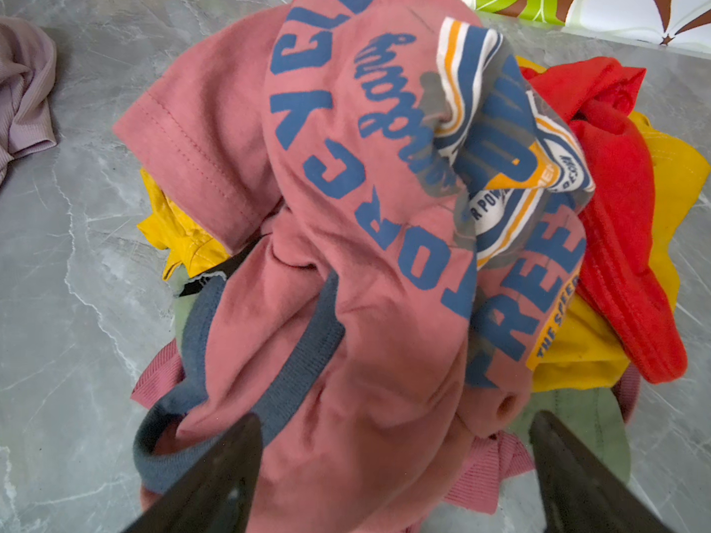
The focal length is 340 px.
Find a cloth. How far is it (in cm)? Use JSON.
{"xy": [390, 127], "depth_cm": 10.0}
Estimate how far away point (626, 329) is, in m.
0.173
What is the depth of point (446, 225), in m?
0.120
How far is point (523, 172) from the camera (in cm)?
13.4
